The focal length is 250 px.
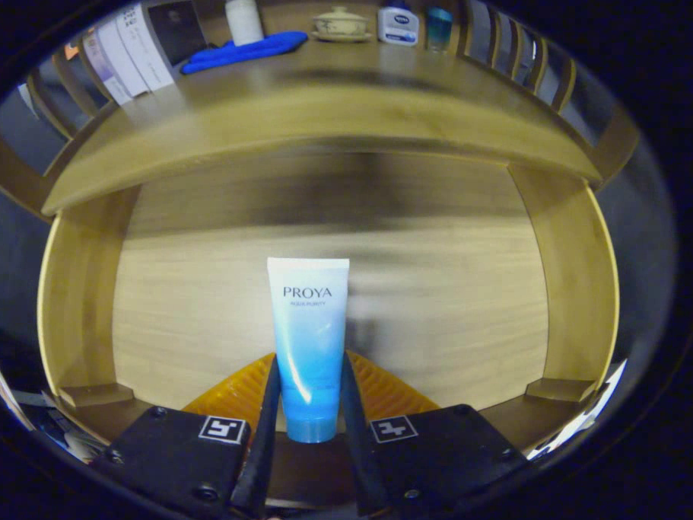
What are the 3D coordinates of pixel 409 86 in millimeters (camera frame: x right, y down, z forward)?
(58, -160, 143)

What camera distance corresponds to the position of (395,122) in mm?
119

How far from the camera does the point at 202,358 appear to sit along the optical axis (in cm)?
15.9

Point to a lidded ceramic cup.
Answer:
(341, 23)

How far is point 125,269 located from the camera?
18.2cm

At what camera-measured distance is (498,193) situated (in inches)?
9.02

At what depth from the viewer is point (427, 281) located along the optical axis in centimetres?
19.0

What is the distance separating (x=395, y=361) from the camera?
16.6 centimetres

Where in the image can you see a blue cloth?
[246,50]

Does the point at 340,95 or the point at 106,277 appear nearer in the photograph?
the point at 340,95

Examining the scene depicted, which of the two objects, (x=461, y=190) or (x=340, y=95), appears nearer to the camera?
(x=340, y=95)

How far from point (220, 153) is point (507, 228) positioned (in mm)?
261

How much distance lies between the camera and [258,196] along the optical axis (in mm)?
213

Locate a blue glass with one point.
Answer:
(438, 27)

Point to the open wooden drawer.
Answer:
(80, 317)

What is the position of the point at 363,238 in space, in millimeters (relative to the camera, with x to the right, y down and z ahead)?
(14, -20, 201)

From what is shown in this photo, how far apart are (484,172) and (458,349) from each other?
22.2 centimetres

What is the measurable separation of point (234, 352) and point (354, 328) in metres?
0.10

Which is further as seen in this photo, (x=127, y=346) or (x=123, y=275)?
(x=123, y=275)

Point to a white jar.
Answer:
(398, 23)

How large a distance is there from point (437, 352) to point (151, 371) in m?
0.25

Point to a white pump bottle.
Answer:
[243,14]

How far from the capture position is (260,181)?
220mm
